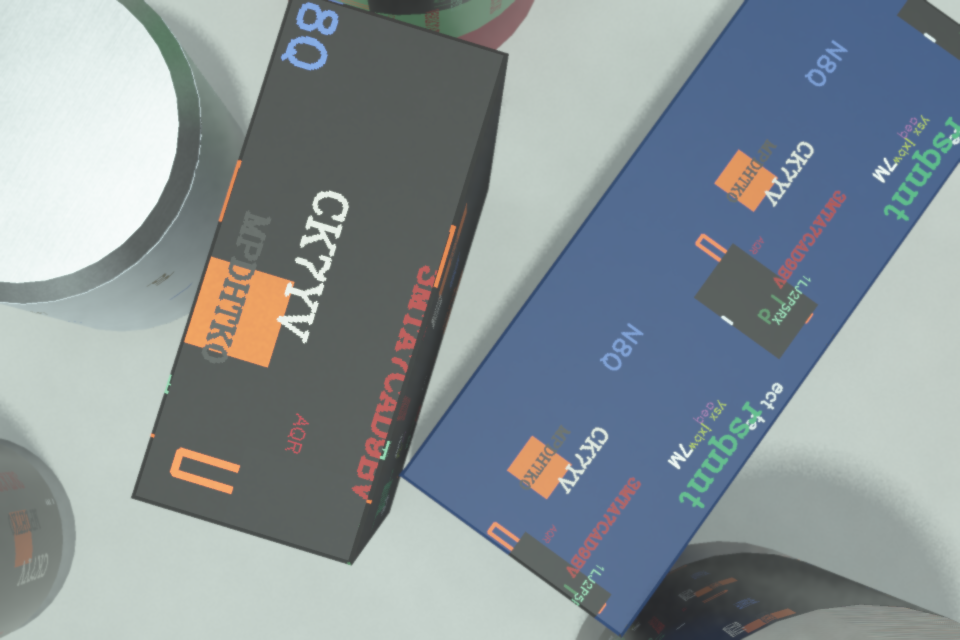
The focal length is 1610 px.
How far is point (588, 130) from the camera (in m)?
0.448
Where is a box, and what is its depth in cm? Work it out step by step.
Pixel: (328, 281)
Edge pixels: (251, 534), (407, 23)
Span in the image = sqrt((407 - 251)^2 + (534 - 23)^2) = 534 px
True span: about 9.2 cm
Depth = focal length * true span / span in the image = 1610 * 9.2 / 534 = 27.7 cm
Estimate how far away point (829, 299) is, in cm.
35.5
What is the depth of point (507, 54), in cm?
28.1
